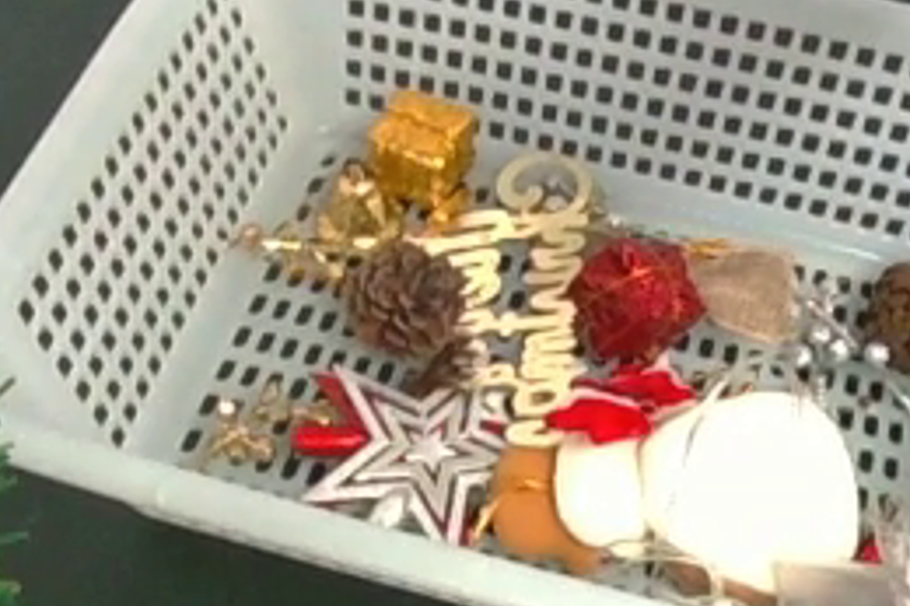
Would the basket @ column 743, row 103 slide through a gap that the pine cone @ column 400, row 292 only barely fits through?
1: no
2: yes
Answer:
1
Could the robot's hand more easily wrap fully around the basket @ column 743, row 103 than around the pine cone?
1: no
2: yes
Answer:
1
